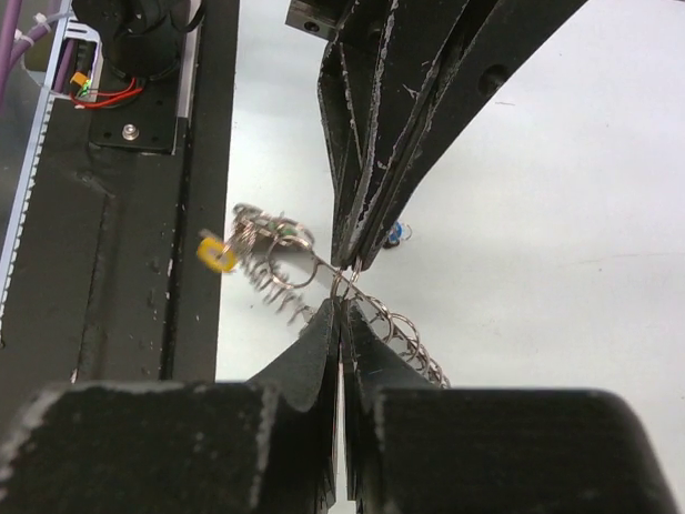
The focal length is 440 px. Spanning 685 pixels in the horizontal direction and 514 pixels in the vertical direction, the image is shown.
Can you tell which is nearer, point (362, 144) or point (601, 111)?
point (362, 144)

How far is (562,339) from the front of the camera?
17.26 inches

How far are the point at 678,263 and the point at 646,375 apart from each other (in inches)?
5.95

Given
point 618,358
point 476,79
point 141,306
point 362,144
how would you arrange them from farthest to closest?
point 618,358
point 141,306
point 362,144
point 476,79

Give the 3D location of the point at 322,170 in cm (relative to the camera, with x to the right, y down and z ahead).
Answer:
(-2.0, -8.7, 44.0)

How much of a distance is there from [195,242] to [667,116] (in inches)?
24.75

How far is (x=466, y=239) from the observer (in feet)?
1.48

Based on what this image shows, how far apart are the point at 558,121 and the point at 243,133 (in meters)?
0.38

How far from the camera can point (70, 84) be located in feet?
1.32

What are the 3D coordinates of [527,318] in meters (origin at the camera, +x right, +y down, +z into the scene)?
(0.188, 0.062, 0.437)

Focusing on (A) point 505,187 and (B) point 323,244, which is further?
(A) point 505,187

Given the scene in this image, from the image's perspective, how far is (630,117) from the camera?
56.2 cm

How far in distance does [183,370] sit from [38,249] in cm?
15.4

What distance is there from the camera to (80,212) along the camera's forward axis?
368mm

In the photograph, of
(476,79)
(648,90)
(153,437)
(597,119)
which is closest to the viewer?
(153,437)

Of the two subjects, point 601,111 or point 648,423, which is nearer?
point 648,423

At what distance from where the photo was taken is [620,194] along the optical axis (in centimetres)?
51.6

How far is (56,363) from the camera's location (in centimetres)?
33.1

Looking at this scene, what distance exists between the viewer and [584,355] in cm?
43.8

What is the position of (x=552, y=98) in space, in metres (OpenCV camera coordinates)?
(0.264, -0.200, 0.541)

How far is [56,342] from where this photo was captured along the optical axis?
0.34 metres

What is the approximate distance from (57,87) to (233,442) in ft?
1.58

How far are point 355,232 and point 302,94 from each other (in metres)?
0.35
